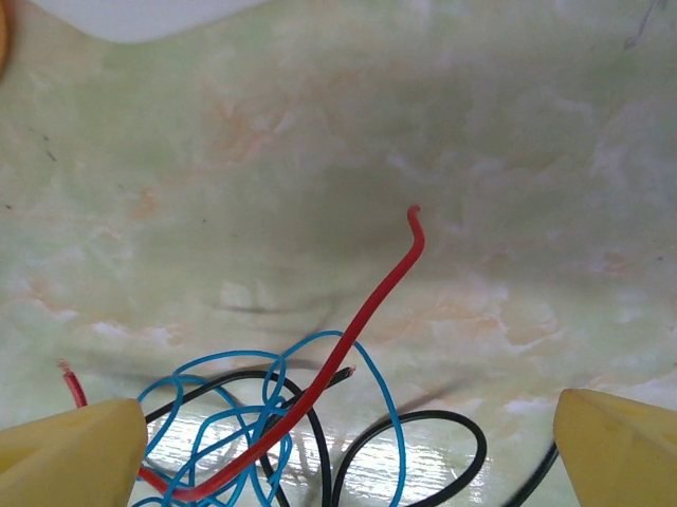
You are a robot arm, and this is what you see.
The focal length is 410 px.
Operator: Do you think the spot at 30,362 or the spot at 107,29 is closer to the camera?
Robot: The spot at 107,29.
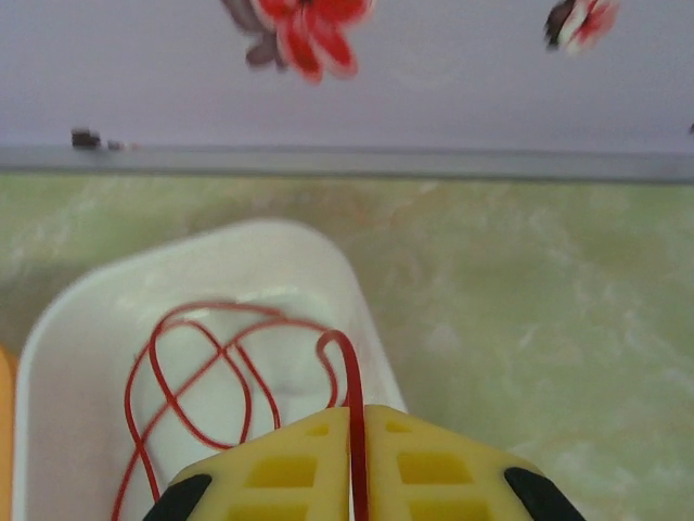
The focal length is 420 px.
Operator: Do you think the spot at 283,215 or the spot at 486,28 is closer to the camera?
Robot: The spot at 486,28.
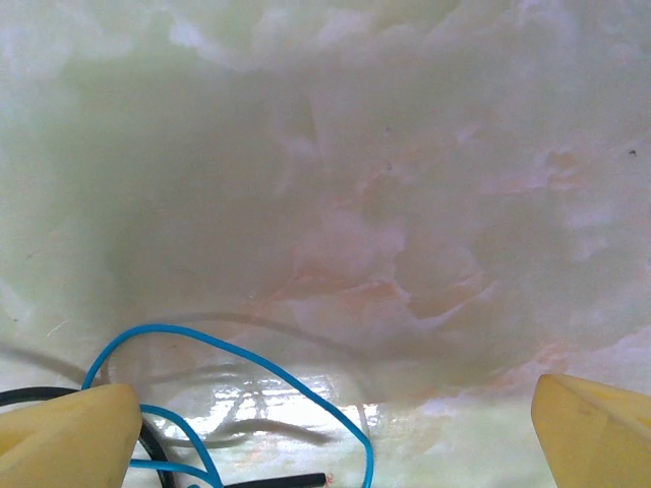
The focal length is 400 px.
Operator: Do you think the spot at 182,286 or the spot at 59,443 is closer to the camera?
Robot: The spot at 59,443.
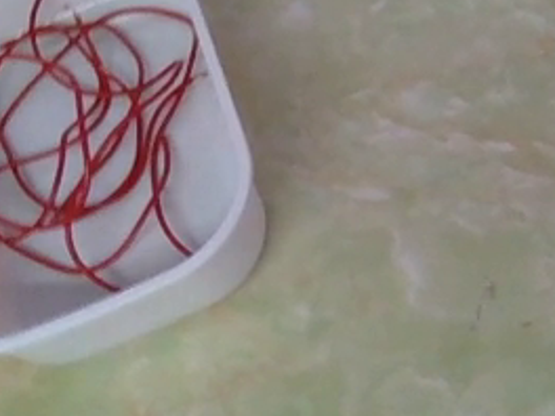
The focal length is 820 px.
Operator: Do you think the spot at 253,240 or the spot at 261,99 is closer to the camera?
Robot: The spot at 253,240.
